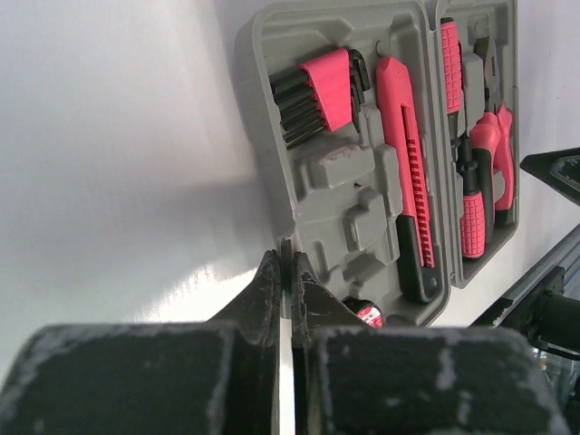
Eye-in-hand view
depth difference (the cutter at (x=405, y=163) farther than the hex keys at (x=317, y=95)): 0.042 meters
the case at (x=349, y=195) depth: 0.181 meters
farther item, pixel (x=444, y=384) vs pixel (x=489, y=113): pixel (x=489, y=113)
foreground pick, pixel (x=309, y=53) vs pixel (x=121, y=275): pixel (x=121, y=275)
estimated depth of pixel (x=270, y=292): 0.101 meters
